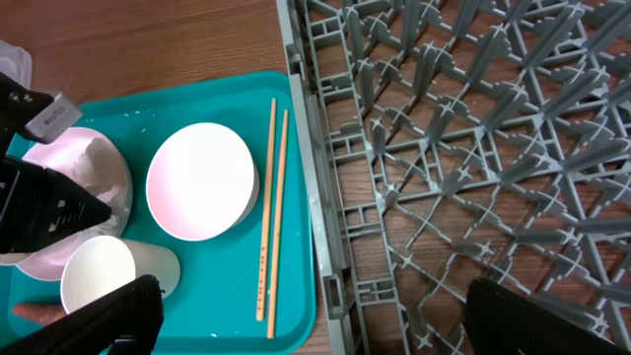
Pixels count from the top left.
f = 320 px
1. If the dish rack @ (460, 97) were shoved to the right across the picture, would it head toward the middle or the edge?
the edge
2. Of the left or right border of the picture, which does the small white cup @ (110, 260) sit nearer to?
left
